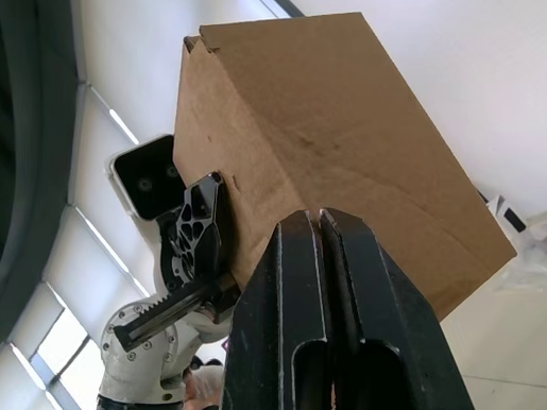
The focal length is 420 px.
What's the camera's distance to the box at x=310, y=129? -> ~0.123 meters.
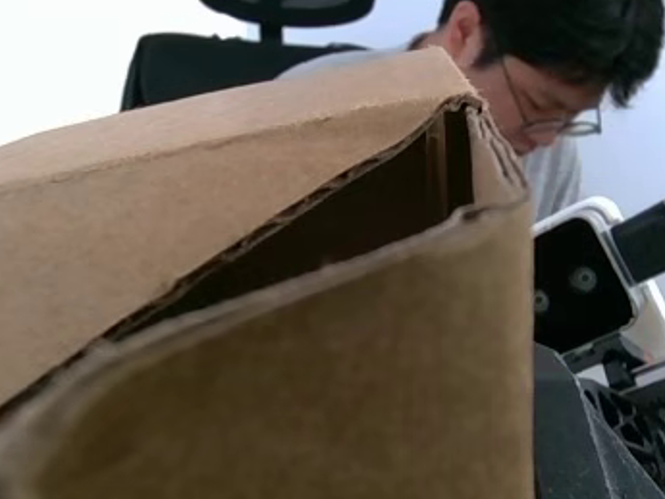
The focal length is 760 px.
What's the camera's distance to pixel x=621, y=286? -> ~0.225 meters.
